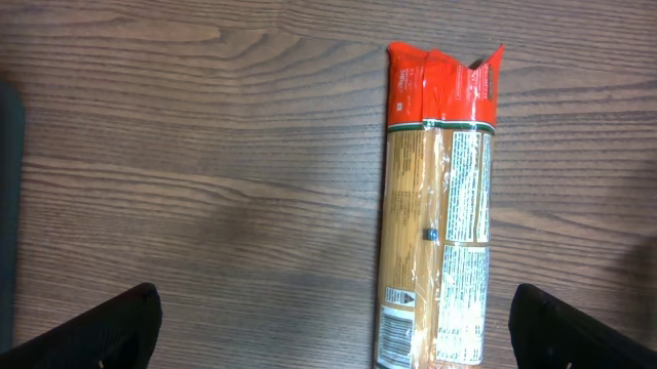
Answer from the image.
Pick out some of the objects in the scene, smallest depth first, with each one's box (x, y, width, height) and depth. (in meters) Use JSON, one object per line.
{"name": "red spaghetti pasta package", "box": [375, 43, 128, 326], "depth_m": 0.229}
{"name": "dark gray plastic object", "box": [0, 81, 25, 272], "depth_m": 0.269}

